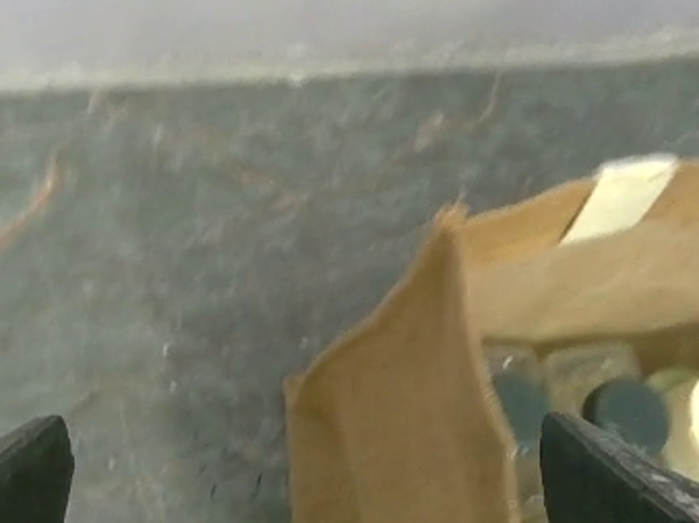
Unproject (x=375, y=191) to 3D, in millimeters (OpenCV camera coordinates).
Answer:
(17, -48, 570)

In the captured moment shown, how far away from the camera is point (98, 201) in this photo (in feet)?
1.70

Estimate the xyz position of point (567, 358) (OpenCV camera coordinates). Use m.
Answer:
(0.099, 0.045, 0.370)

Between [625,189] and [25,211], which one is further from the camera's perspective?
[25,211]

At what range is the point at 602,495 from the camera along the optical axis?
0.379 ft

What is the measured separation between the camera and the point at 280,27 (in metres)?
0.55

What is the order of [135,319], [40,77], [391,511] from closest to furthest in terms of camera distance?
1. [391,511]
2. [135,319]
3. [40,77]

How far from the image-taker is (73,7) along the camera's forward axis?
0.49 m

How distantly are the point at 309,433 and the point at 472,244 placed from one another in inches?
8.62

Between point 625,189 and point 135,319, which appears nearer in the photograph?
point 625,189

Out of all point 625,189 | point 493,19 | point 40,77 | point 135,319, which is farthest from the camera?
point 493,19

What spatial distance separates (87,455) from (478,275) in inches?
10.32

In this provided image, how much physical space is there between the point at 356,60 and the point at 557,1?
151mm

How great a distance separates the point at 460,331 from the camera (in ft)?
0.94

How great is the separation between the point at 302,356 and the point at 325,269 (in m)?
0.06

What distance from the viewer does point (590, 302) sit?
0.37 metres

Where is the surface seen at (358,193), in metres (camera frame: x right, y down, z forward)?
(0.006, -0.046, 0.566)

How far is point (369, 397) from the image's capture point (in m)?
0.37

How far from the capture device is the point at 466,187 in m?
0.59

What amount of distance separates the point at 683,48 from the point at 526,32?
159mm

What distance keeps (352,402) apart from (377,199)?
0.21 metres

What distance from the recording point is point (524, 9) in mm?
600
